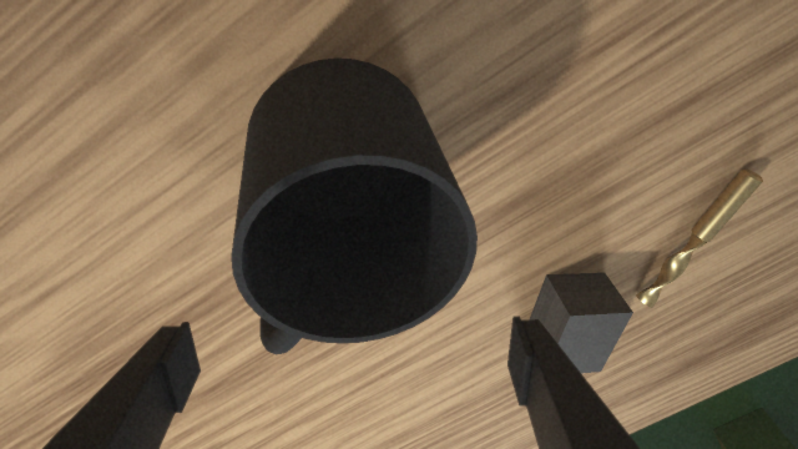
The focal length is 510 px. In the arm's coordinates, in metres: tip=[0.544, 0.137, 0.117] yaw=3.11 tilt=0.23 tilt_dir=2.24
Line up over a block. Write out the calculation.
Block: pixel (582, 317)
Going straight down, the gripper lands at: (325, 127)
Offset right in the image ≈ 0.129 m
Offset up in the image ≈ -0.112 m
Image right, in the arm's axes = (cos(yaw), sin(yaw)) = (cos(3.11), sin(3.11)) = (-1.000, 0.032)
Image up, in the arm's axes = (-sin(yaw), cos(yaw)) = (-0.032, -1.000)
Move = offset right × image right + offset up × image up = 0.129 × (-1.000, 0.032) + (-0.112) × (-0.032, -1.000) = (-0.125, 0.116) m
Target = tip + move = (0.544, 0.137) + (-0.125, 0.116) = (0.419, 0.253) m
Length of the move = √((-0.125)² + 0.116²) = 0.171 m
Lined up already (within 0.02 m)? 0.171 ≥ 0.02, so no
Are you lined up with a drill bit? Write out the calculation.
Drill bit: pixel (705, 231)
Going straight down, the gripper lands at: (325, 127)
Offset right in the image ≈ 0.207 m
Offset up in the image ≈ -0.081 m
Image right, in the arm's axes = (cos(yaw), sin(yaw)) = (cos(3.11), sin(3.11)) = (-1.000, 0.032)
Image up, in the arm's axes = (-sin(yaw), cos(yaw)) = (-0.032, -1.000)
Move = offset right × image right + offset up × image up = 0.207 × (-1.000, 0.032) + (-0.081) × (-0.032, -1.000) = (-0.204, 0.088) m
Target = tip + move = (0.544, 0.137) + (-0.204, 0.088) = (0.340, 0.225) m
Length of the move = √((-0.204)² + 0.088²) = 0.222 m
Lined up (within 0.02 m)? 0.222 ≥ 0.02, so no
